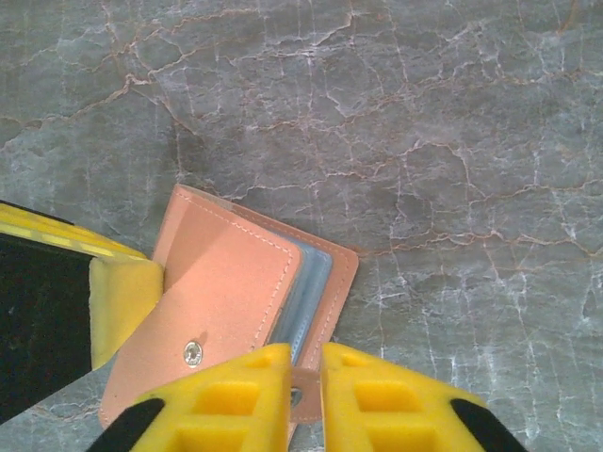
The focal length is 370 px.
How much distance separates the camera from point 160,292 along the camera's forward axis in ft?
0.467

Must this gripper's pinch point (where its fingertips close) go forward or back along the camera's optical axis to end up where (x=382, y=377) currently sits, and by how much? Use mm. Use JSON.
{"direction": "back", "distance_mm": 22}

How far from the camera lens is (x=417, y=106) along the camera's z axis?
14.4 centimetres

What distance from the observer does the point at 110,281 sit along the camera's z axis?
11.1 centimetres

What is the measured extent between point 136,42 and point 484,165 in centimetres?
16.4

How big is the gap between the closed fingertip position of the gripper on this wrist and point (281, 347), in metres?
0.012

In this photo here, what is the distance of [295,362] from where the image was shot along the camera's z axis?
5.36 inches

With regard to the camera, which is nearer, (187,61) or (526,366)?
(526,366)

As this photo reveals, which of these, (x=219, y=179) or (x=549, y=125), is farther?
(x=219, y=179)

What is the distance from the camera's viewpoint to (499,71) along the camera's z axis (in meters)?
0.137

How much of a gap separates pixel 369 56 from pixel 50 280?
135mm

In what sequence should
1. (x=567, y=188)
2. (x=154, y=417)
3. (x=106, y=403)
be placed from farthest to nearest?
(x=106, y=403) → (x=567, y=188) → (x=154, y=417)

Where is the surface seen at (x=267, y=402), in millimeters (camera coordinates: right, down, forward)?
(-7, 31, 63)

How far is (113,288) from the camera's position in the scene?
0.372 ft

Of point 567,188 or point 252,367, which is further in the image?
point 567,188

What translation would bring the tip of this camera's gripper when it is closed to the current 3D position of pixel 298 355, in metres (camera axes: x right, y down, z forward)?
(-0.003, 0.014, 0.044)

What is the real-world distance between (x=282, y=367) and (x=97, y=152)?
15.4cm

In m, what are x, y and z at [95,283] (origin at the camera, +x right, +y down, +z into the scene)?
(-0.062, 0.018, 0.107)

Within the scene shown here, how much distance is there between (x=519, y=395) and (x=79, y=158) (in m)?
0.218

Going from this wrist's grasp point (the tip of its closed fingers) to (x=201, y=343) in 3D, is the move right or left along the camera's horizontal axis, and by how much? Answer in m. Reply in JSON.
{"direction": "left", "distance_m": 0.038}

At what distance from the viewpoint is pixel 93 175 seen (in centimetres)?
17.8

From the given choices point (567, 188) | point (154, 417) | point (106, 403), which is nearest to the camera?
point (154, 417)

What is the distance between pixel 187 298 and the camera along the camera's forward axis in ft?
0.450

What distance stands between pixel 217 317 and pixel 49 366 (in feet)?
0.162

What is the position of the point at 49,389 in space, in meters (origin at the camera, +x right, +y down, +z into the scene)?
(-0.073, 0.047, 0.104)

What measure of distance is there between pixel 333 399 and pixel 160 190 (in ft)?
0.445

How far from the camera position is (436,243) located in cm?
14.2
